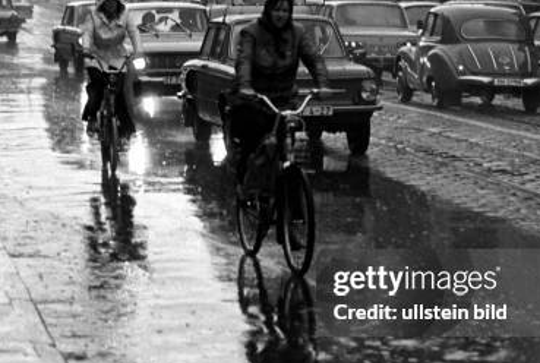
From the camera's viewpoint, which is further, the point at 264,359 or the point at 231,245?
the point at 231,245

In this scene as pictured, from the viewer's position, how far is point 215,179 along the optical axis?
17557mm

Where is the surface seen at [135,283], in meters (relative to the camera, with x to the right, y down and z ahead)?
(-0.76, 0.57, 11.05)

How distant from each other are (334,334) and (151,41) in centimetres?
1956

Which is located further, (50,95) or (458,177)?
(50,95)

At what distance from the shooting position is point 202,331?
9.55 meters

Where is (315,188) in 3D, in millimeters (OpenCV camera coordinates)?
(393, 57, 17119)

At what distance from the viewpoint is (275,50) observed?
12343 millimetres

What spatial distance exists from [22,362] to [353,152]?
1231 centimetres

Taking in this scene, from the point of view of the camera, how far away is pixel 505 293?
1078 cm

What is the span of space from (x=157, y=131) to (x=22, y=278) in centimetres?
1279

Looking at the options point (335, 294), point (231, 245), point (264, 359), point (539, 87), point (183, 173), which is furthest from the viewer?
point (539, 87)

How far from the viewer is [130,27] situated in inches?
725

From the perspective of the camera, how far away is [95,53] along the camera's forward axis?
59.7 ft

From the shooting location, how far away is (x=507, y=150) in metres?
21.7

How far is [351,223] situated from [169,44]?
48.2 feet

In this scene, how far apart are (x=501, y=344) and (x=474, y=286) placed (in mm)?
1825

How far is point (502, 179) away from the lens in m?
18.0

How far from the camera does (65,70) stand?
127 ft

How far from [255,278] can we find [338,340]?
1.97 metres

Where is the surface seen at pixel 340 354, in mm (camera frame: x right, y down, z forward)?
(321, 793, 9026)

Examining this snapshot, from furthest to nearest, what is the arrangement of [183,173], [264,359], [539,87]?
[539,87]
[183,173]
[264,359]

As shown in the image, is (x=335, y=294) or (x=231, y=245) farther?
(x=231, y=245)
